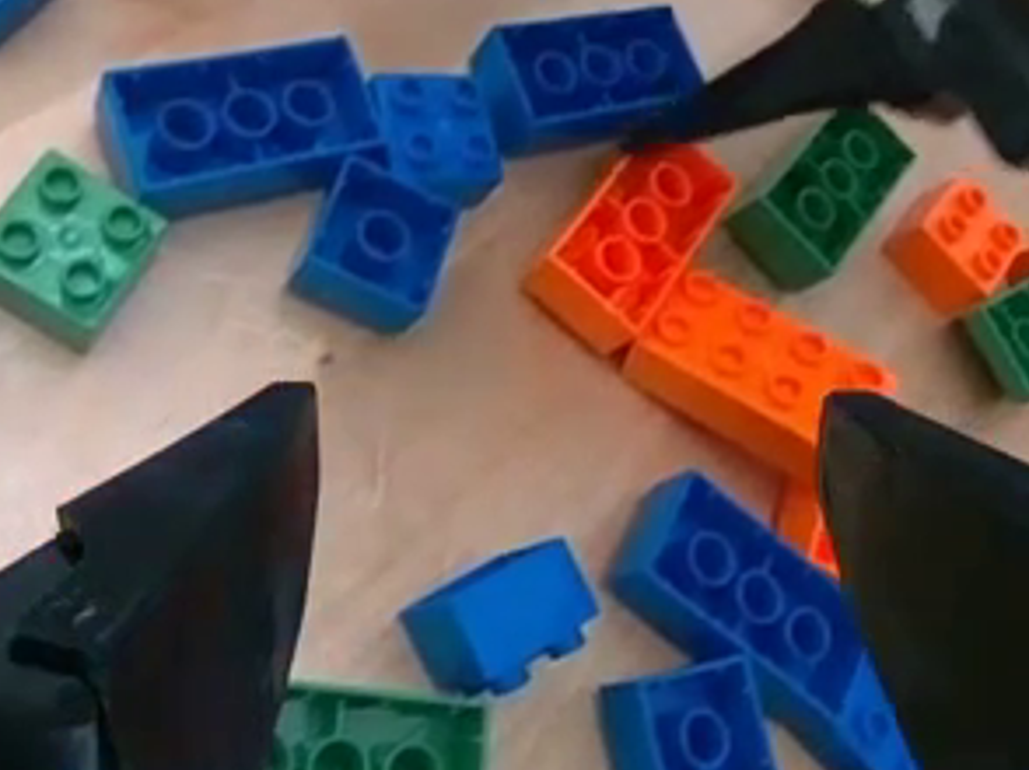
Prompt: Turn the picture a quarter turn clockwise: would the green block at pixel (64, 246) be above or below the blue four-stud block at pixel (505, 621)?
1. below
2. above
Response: 2

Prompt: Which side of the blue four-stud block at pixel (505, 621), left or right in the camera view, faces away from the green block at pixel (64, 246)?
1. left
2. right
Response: 2

